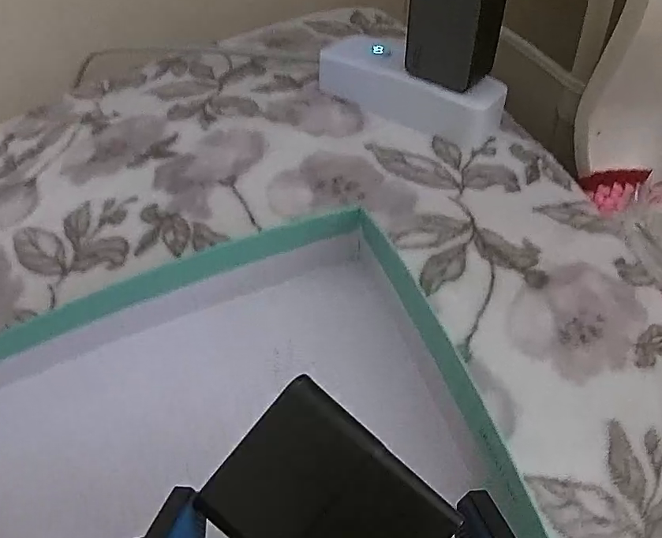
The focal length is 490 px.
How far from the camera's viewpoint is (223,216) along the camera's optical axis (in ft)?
0.804

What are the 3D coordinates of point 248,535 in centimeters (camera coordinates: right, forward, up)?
(-1.8, 9.2, -5.7)

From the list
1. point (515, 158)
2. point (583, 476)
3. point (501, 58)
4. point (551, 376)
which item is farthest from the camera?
point (501, 58)

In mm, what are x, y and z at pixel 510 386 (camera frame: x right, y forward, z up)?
(72, 180, -45)

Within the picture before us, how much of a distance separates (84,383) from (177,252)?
7.8cm

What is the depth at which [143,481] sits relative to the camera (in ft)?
0.521

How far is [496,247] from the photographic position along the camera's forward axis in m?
0.226

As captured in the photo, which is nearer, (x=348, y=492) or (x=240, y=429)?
(x=348, y=492)

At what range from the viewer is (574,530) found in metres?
0.142

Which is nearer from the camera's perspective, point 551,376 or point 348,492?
point 348,492

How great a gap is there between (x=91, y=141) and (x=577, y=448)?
0.338 m

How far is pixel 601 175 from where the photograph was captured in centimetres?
26.8

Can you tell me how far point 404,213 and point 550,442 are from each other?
129 millimetres

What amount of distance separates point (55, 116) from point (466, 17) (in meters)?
0.309

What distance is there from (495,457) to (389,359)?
0.198 feet

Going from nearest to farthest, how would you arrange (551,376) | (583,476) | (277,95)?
(583,476)
(551,376)
(277,95)

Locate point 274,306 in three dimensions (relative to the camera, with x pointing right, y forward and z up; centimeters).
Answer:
(-2.4, 20.4, -1.6)

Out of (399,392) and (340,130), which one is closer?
(399,392)

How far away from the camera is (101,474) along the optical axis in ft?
0.527

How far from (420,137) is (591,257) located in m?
0.121

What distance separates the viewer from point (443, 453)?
0.162m

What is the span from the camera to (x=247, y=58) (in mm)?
360

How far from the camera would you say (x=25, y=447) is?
6.59 inches
